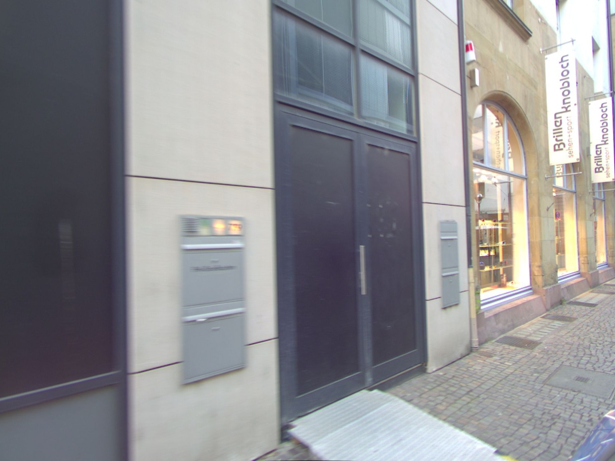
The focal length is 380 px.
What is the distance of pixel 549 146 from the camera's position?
7.72 meters

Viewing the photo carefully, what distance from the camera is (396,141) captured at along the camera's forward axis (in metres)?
3.80

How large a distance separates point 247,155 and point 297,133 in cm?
51

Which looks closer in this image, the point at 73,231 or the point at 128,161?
the point at 73,231

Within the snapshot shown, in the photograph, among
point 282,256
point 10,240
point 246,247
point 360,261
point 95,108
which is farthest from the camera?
point 360,261

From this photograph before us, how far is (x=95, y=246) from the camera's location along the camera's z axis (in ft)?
6.36

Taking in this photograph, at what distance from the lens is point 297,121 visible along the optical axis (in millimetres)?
2889

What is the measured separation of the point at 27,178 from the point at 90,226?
334 mm

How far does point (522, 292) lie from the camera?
22.5 ft

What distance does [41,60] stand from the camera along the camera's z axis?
70.0 inches

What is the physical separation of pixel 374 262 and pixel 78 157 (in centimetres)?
245

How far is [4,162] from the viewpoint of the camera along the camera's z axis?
5.61ft

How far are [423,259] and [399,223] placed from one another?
513 millimetres

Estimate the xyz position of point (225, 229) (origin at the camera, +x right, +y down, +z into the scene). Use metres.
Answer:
(-0.52, -0.01, 2.43)

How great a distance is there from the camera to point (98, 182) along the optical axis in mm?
1982

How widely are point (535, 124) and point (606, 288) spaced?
5.25 meters

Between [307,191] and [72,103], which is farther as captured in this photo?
[307,191]

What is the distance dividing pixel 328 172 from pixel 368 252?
0.80m

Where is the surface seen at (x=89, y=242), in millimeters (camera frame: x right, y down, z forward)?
(-1104, 58, 1943)

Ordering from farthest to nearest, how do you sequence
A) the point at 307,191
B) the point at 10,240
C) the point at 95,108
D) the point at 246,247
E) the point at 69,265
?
1. the point at 307,191
2. the point at 246,247
3. the point at 95,108
4. the point at 69,265
5. the point at 10,240

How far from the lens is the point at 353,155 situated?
10.9ft

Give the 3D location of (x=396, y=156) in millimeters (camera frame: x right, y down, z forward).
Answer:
(875, -701, 3740)
